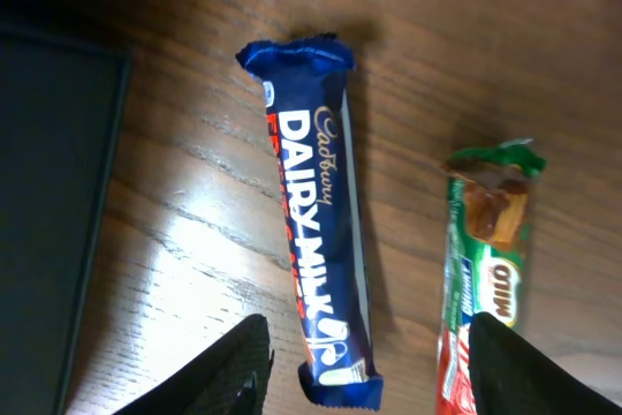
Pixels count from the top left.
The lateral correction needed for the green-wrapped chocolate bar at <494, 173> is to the right.
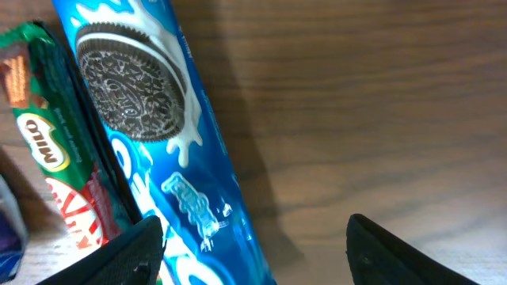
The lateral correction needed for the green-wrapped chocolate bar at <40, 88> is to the left.
